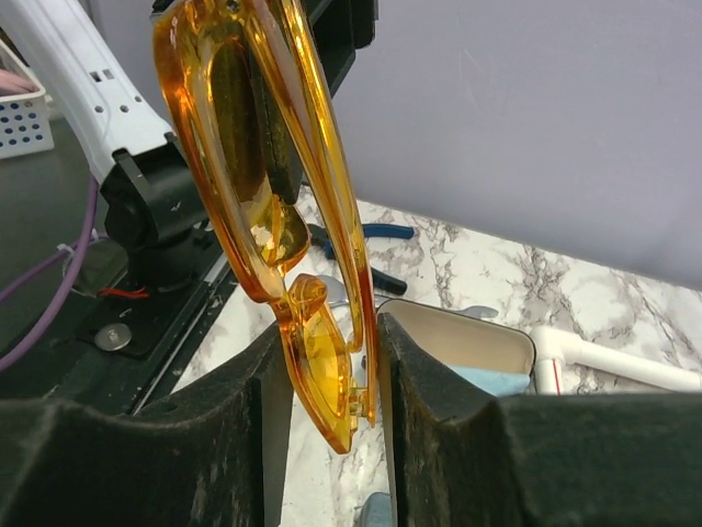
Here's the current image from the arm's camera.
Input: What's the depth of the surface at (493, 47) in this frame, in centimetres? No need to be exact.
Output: 51 cm
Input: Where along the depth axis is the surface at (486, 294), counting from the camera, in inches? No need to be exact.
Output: 20 in
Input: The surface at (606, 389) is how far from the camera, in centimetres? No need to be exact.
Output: 44 cm
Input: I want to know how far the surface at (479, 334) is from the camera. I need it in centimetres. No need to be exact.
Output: 42 cm
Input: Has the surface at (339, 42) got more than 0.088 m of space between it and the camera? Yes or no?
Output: yes
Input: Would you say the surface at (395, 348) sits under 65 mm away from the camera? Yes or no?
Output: no
